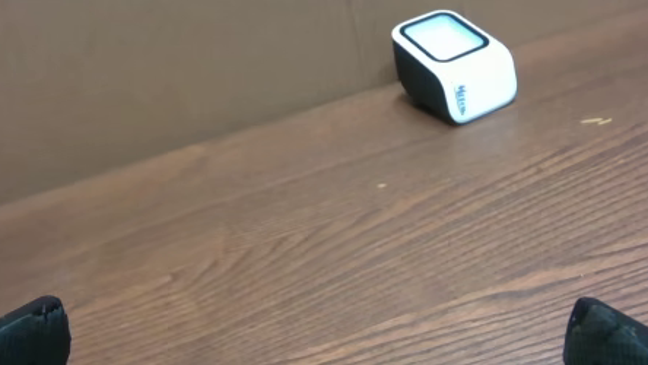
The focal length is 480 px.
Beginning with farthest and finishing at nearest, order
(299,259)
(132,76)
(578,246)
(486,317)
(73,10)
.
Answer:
1. (132,76)
2. (73,10)
3. (299,259)
4. (578,246)
5. (486,317)

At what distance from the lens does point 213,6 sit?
56.2 cm

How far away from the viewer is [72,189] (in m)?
0.595

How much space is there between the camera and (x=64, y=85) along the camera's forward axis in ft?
1.898

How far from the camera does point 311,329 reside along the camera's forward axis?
322 millimetres

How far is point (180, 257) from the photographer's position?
42.0cm

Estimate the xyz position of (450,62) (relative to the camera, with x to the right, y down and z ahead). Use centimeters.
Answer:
(13.0, -12.5, 48.6)

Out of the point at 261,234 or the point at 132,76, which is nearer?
the point at 261,234

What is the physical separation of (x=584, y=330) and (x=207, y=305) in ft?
1.035

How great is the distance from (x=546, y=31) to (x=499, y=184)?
1.198 ft

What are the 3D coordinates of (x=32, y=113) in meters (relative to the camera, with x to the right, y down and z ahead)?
(-0.372, -0.089, 0.588)

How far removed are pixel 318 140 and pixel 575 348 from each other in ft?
1.535

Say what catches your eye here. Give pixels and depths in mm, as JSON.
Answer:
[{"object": "cardboard wall", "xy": [105, 24], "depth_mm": 551}]

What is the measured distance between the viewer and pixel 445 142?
482 mm

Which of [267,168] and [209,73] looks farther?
[209,73]

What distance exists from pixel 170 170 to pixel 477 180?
1.174 ft

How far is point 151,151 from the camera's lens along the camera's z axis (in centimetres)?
63.9

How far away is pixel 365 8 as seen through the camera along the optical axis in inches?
23.38
